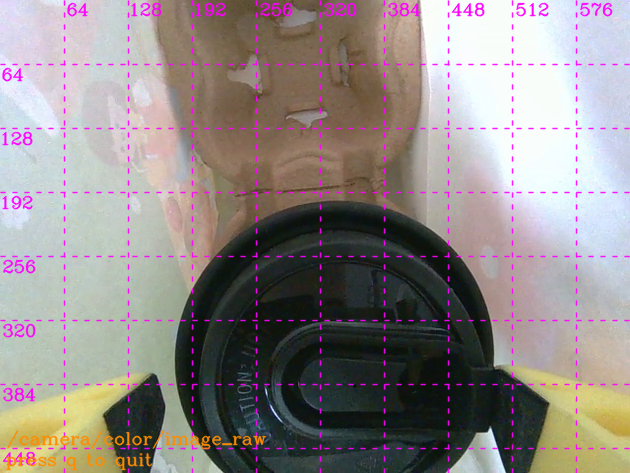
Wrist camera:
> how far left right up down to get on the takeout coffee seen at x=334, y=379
Right: 0.1 inches and up: 0.0 inches.
